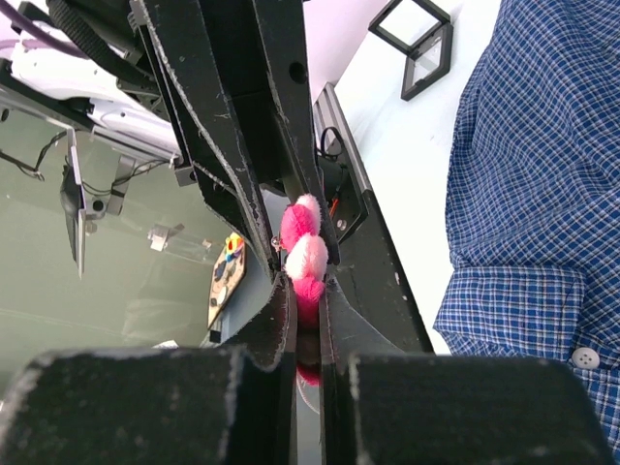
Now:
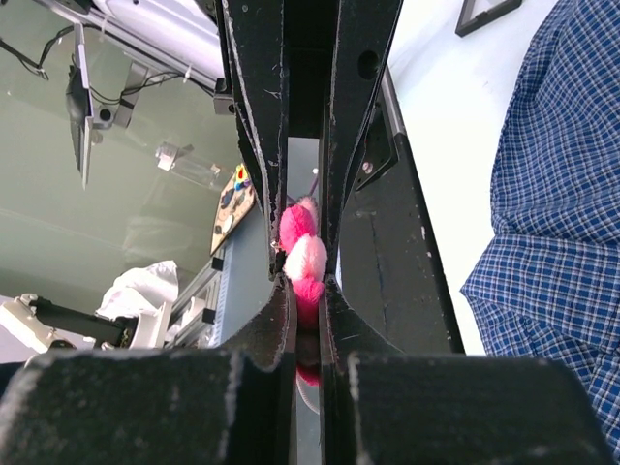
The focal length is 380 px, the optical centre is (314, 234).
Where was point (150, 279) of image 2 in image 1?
hidden
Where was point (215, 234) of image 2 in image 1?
[211, 307]
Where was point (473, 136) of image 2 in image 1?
[427, 184]
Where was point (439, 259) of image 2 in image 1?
[414, 301]
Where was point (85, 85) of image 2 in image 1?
[78, 181]
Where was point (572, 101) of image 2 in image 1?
[499, 145]
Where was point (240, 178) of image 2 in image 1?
[230, 250]
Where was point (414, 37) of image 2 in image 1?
[369, 105]
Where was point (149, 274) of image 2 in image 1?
hidden
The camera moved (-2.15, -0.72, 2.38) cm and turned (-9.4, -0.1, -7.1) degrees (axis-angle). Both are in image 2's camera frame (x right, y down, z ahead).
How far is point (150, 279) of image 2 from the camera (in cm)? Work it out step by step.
In image 1: hidden, so can't triangulate
Depth ≈ 159.8 cm
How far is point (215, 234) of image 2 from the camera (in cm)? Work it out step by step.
In image 1: (211, 307)
Lens distortion: small
With the camera's turn undone = (211, 307) rotated by (9.4, 0.1, 7.1) degrees = (209, 231)
Disparity in x = 209 - 215 = -6 px, too small to triangulate
Depth ≈ 90.2 cm
